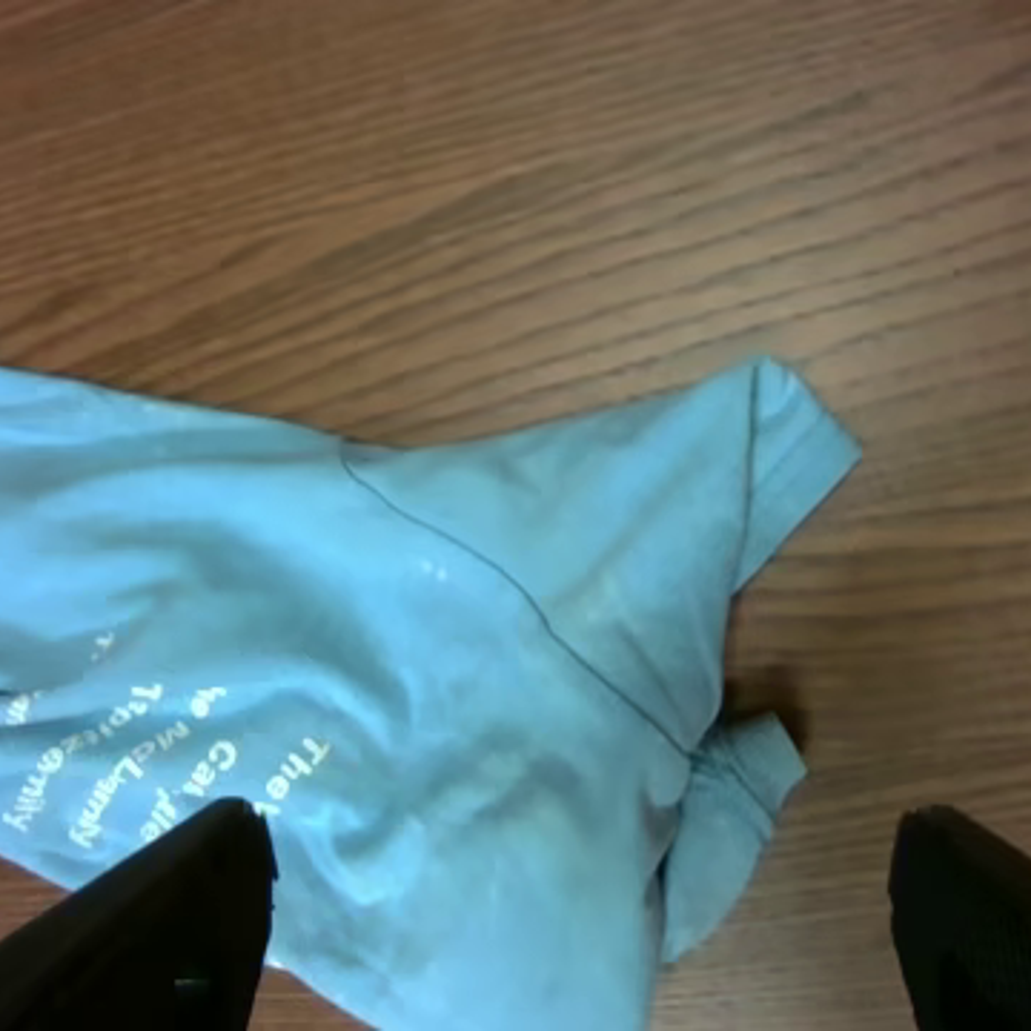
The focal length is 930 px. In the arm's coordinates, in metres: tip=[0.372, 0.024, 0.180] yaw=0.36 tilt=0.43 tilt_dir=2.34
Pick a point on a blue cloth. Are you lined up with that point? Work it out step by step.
Blue cloth: pixel (67, 605)
Spot straight below the gripper: (691, 613)
Gap right in the image ≈ -0.192 m
Gap up in the image ≈ -0.002 m
Image right, in the arm's axes = (cos(yaw), sin(yaw)) = (cos(0.36), sin(0.36)) = (0.936, 0.352)
Image up, in the arm's axes = (-sin(yaw), cos(yaw)) = (-0.352, 0.936)
Move = gap right × image right + gap up × image up = -0.192 × (0.936, 0.352) + (-0.002) × (-0.352, 0.936) = (-0.179, -0.069) m
Target = tip + move = (0.372, 0.024) + (-0.179, -0.069) = (0.193, -0.045) m
Distance to move = √((-0.179)² + (-0.069)²) = 0.192 m
Lined up (within 0.02 m)? 0.192 ≥ 0.02, so no
